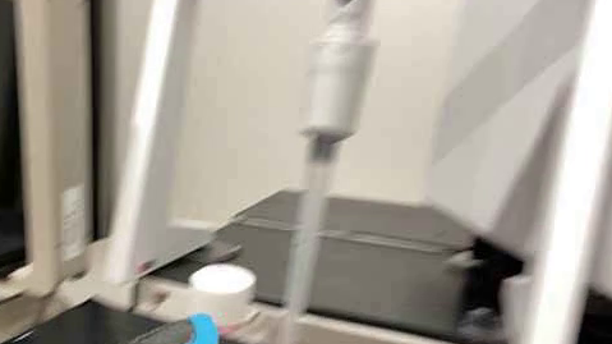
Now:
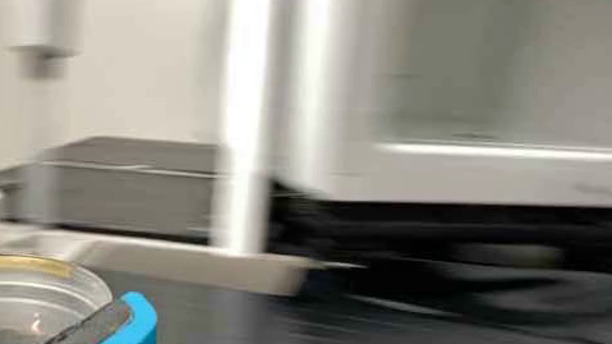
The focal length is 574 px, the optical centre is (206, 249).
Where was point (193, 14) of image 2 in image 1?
[392, 72]
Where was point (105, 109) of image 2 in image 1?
[289, 165]
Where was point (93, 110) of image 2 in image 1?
[277, 165]
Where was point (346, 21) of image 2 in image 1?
out of view
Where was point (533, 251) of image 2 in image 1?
out of view
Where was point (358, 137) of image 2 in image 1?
out of view
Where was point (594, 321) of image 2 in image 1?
out of view
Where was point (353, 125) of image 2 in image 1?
out of view
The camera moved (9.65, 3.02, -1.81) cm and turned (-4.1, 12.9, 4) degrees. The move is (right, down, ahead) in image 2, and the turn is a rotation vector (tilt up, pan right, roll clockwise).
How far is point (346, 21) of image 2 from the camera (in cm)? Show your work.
In image 1: out of view, so can't triangulate
Estimated depth ≈ 32.5 cm
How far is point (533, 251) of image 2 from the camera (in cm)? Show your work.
In image 1: out of view, so can't triangulate
Estimated depth ≈ 43.8 cm
